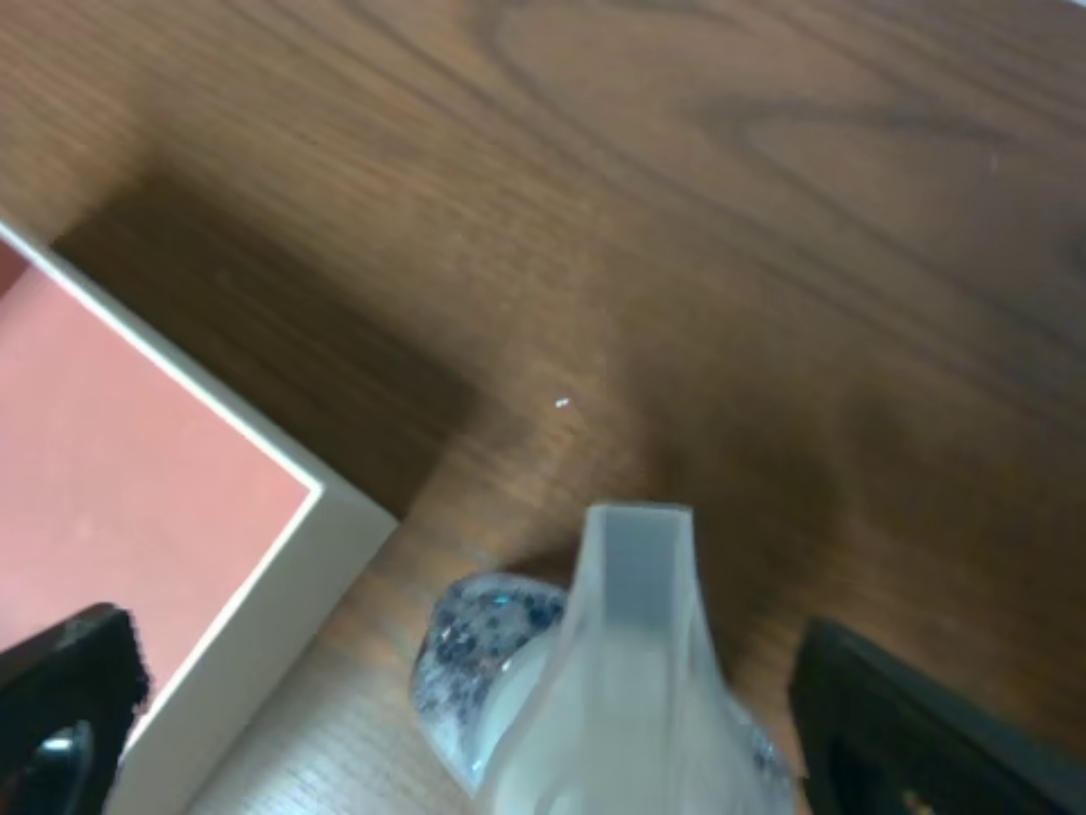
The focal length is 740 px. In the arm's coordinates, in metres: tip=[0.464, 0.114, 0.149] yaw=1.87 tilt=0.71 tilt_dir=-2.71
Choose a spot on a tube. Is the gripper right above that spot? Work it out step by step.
Tube: pixel (632, 635)
Spot straight below the gripper: (485, 653)
Error right in the picture ≈ 0.023 m
Error up in the picture ≈ 0.006 m
Picture right, in the arm's axes = (cos(yaw), sin(yaw)) = (cos(1.87), sin(1.87)) = (-0.295, 0.956)
Picture up, in the arm's axes = (-sin(yaw), cos(yaw)) = (-0.956, -0.295)
Move = error right × picture right + error up × picture up = 0.023 × (-0.295, 0.956) + 0.006 × (-0.956, -0.295) = (-0.013, 0.020) m
New position = tip + move = (0.464, 0.114) + (-0.013, 0.020) = (0.451, 0.134) m
Distance to move = √((-0.013)² + 0.020²) = 0.024 m
Lined up (within 0.02 m)? 0.024 ≥ 0.02, so no
